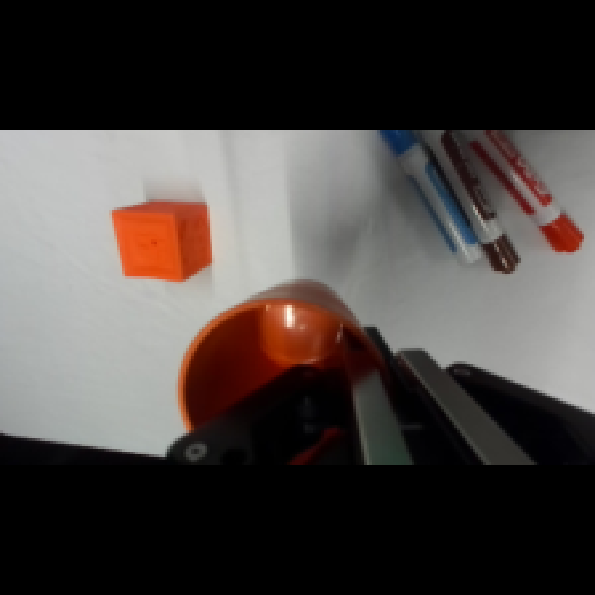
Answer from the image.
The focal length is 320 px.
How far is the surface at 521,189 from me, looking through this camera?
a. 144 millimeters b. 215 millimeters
b.
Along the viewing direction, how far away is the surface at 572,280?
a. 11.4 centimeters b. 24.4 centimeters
b.
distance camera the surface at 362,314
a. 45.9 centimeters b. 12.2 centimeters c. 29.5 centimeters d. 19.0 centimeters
c.
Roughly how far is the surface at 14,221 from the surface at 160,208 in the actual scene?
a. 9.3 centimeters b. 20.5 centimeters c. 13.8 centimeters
b.
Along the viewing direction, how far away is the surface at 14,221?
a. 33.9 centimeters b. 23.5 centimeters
a.
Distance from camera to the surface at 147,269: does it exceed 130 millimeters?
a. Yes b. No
a.
